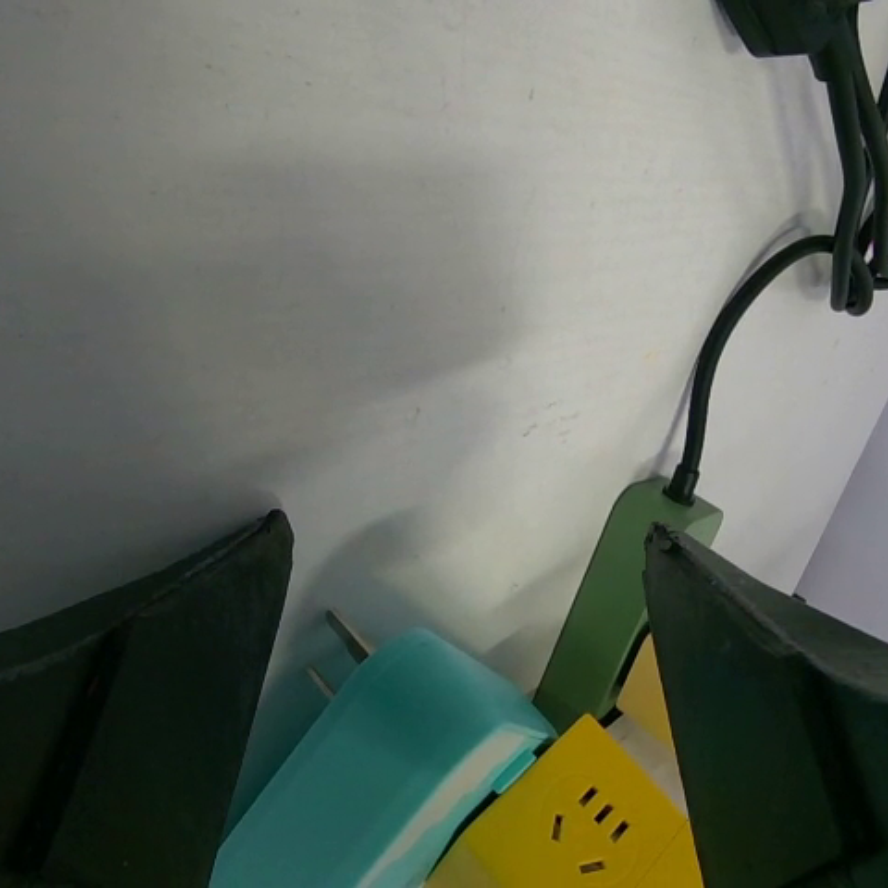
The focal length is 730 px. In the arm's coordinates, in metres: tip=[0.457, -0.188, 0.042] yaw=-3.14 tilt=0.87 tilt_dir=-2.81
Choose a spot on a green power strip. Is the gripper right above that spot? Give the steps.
Green power strip: at (602, 629)
Going straight down, the gripper lands at: (370, 474)
Gap right in the image ≈ 0.094 m
Gap up in the image ≈ -0.125 m
Image right, in the arm's axes = (cos(yaw), sin(yaw)) = (cos(-3.14), sin(-3.14)) = (-1.000, -0.002)
Image up, in the arm's axes = (-sin(yaw), cos(yaw)) = (0.002, -1.000)
Move = gap right × image right + gap up × image up = 0.094 × (-1.000, -0.002) + (-0.125) × (0.002, -1.000) = (-0.094, 0.125) m
Goal = tip + move = (0.457, -0.188) + (-0.094, 0.125) = (0.363, -0.063) m
Length of the move = √((-0.094)² + 0.125²) = 0.156 m
Lined up (within 0.02 m)? 0.156 ≥ 0.02, so no
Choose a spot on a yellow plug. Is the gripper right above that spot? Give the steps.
Yellow plug: at (581, 822)
Going straight down, the gripper lands at: (370, 474)
Gap right in the image ≈ 0.020 m
Gap up in the image ≈ -0.112 m
Image right, in the arm's axes = (cos(yaw), sin(yaw)) = (cos(-3.14), sin(-3.14)) = (-1.000, -0.002)
Image up, in the arm's axes = (-sin(yaw), cos(yaw)) = (0.002, -1.000)
Move = gap right × image right + gap up × image up = 0.020 × (-1.000, -0.002) + (-0.112) × (0.002, -1.000) = (-0.020, 0.112) m
Goal = tip + move = (0.457, -0.188) + (-0.020, 0.112) = (0.437, -0.076) m
Length of the move = √((-0.020)² + 0.112²) = 0.114 m
Lined up (within 0.02 m)? 0.114 ≥ 0.02, so no
